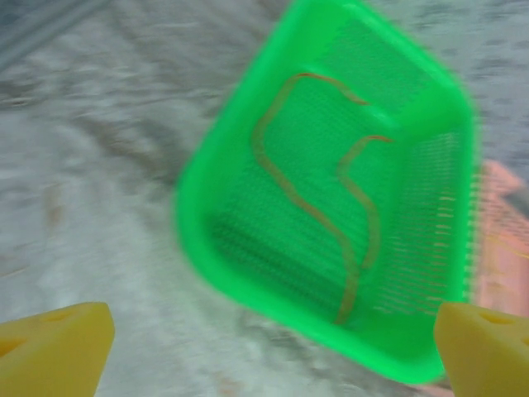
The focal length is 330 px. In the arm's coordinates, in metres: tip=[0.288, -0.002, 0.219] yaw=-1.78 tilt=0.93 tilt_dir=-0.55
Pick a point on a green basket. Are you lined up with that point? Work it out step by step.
Green basket: at (259, 247)
Spot straight below the gripper: (170, 332)
Error right in the image ≈ 0.076 m
Error up in the image ≈ 0.081 m
Image right, in the arm's axes = (cos(yaw), sin(yaw)) = (cos(-1.78), sin(-1.78)) = (-0.208, -0.978)
Image up, in the arm's axes = (-sin(yaw), cos(yaw)) = (0.978, -0.208)
Move = error right × image right + error up × image up = 0.076 × (-0.208, -0.978) + 0.081 × (0.978, -0.208) = (0.063, -0.091) m
New position = tip + move = (0.288, -0.002) + (0.063, -0.091) = (0.351, -0.093) m
Length of the move = √(0.063² + (-0.091)²) = 0.111 m
Lined up (within 0.02 m)? 0.111 ≥ 0.02, so no
